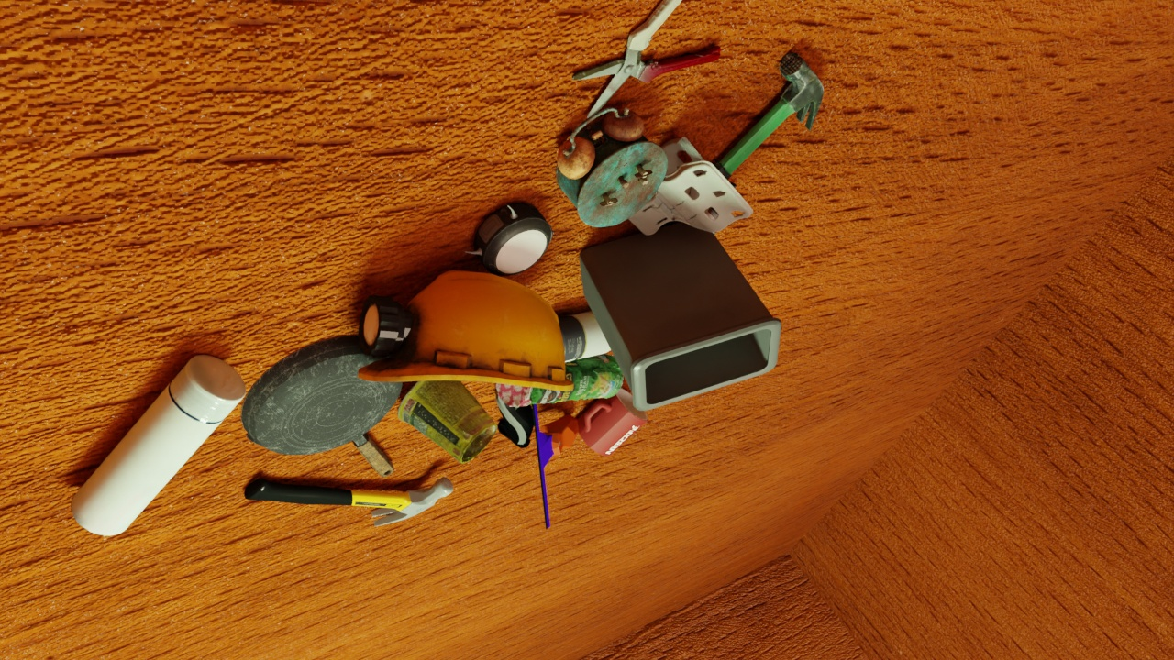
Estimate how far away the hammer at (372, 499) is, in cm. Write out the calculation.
Opposite edges: (244, 494), (450, 494)
Real size parallel to the image plane: about 29.8 cm
Size in the image = 450 - 244 = 206 px
Focal length: about 840 px
Depth = focal length * real size / size in the image = 840 * 29.8 / 206 = 121.5 cm
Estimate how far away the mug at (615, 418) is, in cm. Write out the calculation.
Opposite edges: (582, 439), (632, 396)
Real size parallel to the image plane: about 11.5 cm
Size in the image = sqrt((632 - 582)^2 + (439 - 396)^2) = 66 px
Depth = focal length * real size / size in the image = 840 * 11.5 / 66 = 146.4 cm
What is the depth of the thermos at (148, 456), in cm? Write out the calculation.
Opposite edges: (229, 363), (83, 528)
Real size parallel to the image plane: about 23.5 cm
Size in the image = sqrt((229 - 83)^2 + (528 - 363)^2) = 220 px
Depth = focal length * real size / size in the image = 840 * 23.5 / 220 = 89.7 cm
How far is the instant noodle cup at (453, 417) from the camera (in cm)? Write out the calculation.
Opposite edges: (411, 387), (489, 442)
Real size parallel to the image plane: about 12.7 cm
Size in the image = sqrt((489 - 411)^2 + (442 - 387)^2) = 95 px
Depth = focal length * real size / size in the image = 840 * 12.7 / 95 = 112.3 cm
